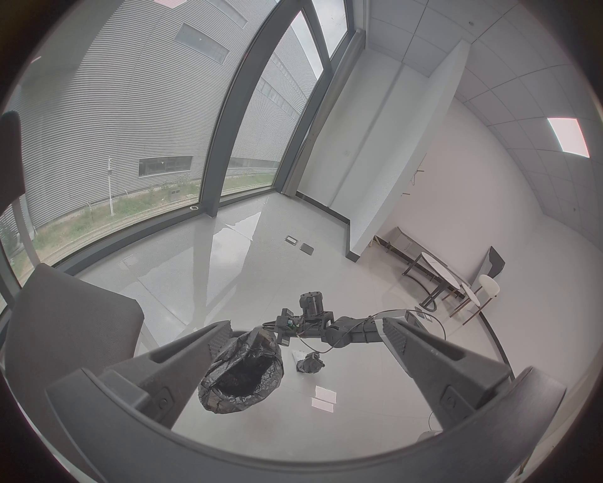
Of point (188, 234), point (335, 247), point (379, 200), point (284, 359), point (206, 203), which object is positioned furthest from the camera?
point (335, 247)

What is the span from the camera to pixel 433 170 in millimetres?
1947

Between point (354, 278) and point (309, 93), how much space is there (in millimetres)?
2461

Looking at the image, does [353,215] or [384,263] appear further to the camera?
[353,215]

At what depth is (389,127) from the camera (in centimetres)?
197.0

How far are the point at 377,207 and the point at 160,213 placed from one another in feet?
6.200

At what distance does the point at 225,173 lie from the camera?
3.792 ft

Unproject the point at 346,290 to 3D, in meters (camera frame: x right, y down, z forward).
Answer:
(0.380, 0.399, 1.288)

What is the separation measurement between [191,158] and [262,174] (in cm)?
117.8

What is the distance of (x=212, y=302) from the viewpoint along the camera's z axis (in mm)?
731

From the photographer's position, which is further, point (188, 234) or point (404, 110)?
point (404, 110)

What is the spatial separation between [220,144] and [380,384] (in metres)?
1.864

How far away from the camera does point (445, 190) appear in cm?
199.1

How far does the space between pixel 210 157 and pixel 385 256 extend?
2524 mm

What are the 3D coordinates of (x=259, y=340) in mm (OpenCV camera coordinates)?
(-133, 317, 469)

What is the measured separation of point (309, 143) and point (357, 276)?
6.589ft

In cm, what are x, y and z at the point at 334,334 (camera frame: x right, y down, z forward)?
(7.8, 21.5, 34.6)

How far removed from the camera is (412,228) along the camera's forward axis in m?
2.408

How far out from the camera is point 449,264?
2365mm

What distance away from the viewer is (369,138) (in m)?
2.148

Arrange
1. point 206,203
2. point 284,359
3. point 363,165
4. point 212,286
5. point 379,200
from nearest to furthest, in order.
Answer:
point 284,359, point 212,286, point 206,203, point 379,200, point 363,165

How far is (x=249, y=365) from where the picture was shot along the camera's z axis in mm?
411

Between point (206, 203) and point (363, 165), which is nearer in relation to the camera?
point (206, 203)
